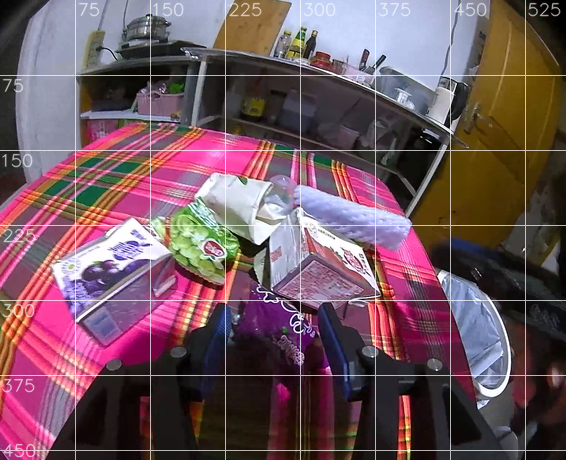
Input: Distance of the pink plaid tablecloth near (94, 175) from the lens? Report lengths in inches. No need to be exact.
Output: 8 inches.
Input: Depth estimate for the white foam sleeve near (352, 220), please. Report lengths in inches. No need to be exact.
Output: 7 inches.
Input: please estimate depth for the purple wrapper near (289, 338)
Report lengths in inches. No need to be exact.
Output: 4 inches.
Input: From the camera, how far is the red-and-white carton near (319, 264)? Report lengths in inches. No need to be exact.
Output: 5 inches.
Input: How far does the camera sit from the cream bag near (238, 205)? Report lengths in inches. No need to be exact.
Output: 7 inches.
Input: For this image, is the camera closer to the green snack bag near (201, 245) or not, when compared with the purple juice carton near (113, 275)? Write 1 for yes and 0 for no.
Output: 0
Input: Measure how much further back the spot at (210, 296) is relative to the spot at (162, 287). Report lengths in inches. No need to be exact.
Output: 1 inch.
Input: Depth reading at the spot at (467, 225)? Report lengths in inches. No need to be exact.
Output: 40 inches.
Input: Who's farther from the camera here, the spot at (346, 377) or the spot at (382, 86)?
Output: The spot at (382, 86).
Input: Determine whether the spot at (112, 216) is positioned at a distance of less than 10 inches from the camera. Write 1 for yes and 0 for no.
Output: 1
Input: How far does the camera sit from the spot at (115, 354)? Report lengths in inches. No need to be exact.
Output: 4 inches.
